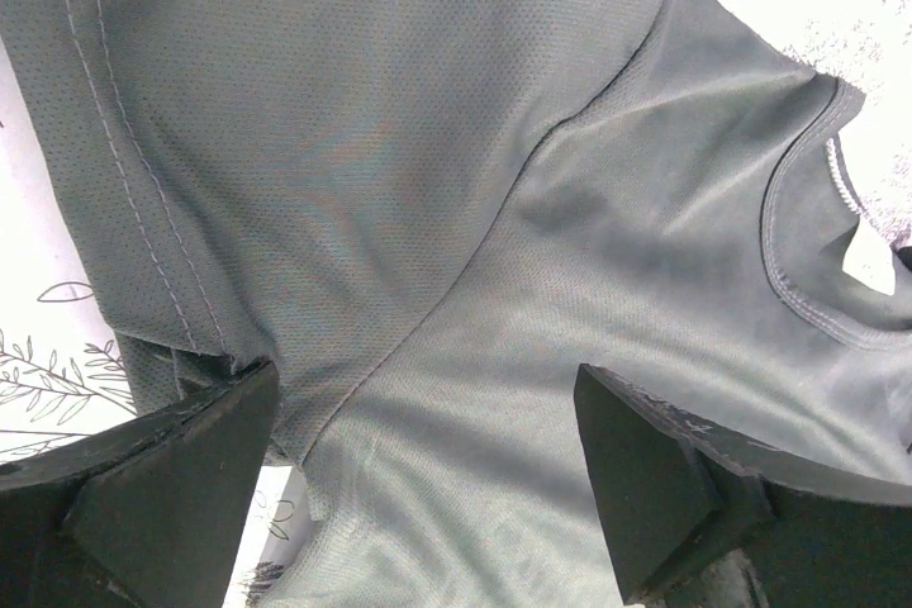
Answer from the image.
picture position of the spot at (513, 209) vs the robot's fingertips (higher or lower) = higher
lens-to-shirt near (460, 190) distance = 15.7 centimetres
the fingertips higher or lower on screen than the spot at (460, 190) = lower
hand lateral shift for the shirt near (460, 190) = 1.1 centimetres to the right
